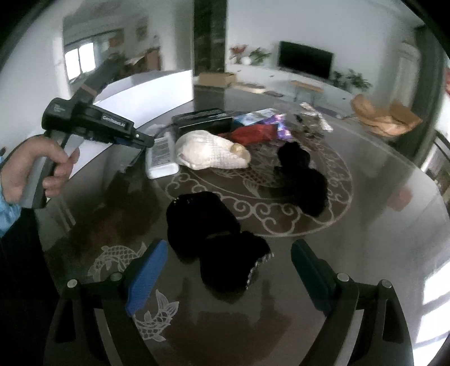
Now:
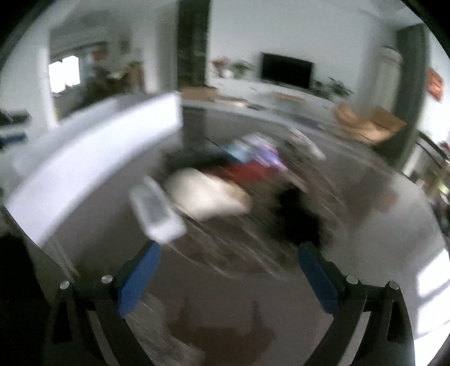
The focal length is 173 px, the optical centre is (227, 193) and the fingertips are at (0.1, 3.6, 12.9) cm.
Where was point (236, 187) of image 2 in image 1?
[239, 146]
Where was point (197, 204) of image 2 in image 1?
[199, 157]
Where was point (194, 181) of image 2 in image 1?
[198, 136]
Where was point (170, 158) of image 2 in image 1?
[178, 119]
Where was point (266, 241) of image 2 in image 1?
[268, 201]
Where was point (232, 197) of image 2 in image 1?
[234, 153]
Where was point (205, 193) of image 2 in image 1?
[208, 149]
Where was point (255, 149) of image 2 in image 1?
[261, 117]
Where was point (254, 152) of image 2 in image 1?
[260, 119]
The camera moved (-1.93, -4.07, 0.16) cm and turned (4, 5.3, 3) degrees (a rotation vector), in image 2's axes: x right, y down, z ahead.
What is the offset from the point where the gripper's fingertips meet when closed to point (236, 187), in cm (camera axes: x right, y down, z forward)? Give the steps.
In image 1: (239, 146)
Lens distortion: too large to triangulate
Estimated depth ≈ 23.9 cm
Right of the camera ≈ 1.1 cm
Down from the camera ≈ -0.7 cm
From the fingertips = (right, down, depth) - fingertips = (1.1, -0.7, 23.9) - (0.1, 3.6, 12.9) = (1.0, -4.3, 11.0) cm
Would the fingertips close on that exact spot? no
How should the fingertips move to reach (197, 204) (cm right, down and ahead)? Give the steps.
In image 1: (199, 157)
Lens distortion: small
With the camera's turn undone = (199, 157) rotated by (-4, -5.3, -3) degrees = (181, 171)
Parallax in y = 171 - 204 = -33 px
Pixels from centre = 171 - 193 = -22 px
Depth = (focal length * move down - pixels from centre * move ahead) / parallax = (173 * (-4.07) - (-22) * 0.16) / (-33) = (-704.11 - (-3.52)) / (-33) = -700.59 / (-33) = 21.2 cm
Right of the camera = (x - centre x) * depth / focal length = (197 - 227) * 21.2 / 173 = -3.7 cm
Down from the camera = (y - centre y) * depth / focal length = (204 - 193) * 21.2 / 173 = 1.3 cm
From the fingertips = (right, down, depth) - fingertips = (-3.7, 1.3, 21.2) - (0.1, 3.6, 12.9) = (-3.8, -2.3, 8.3) cm
Would the fingertips close on that exact spot? no
